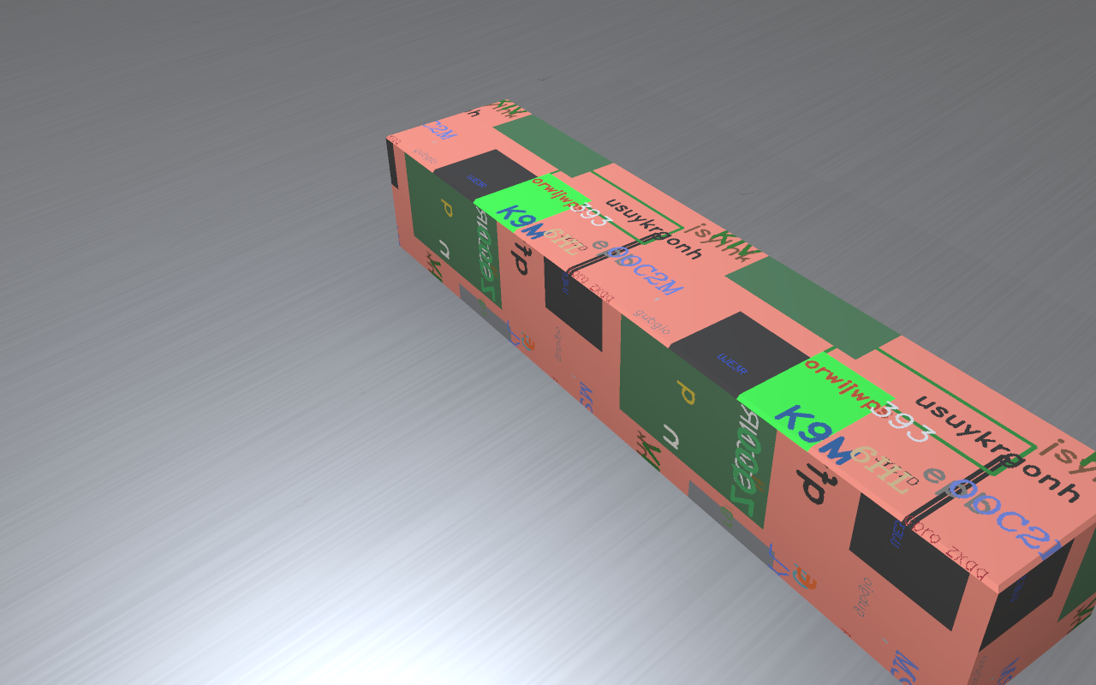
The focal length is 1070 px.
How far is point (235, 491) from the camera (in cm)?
24.7
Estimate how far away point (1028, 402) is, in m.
0.265
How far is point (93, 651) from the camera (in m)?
0.212
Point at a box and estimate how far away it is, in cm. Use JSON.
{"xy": [765, 399], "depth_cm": 21.0}
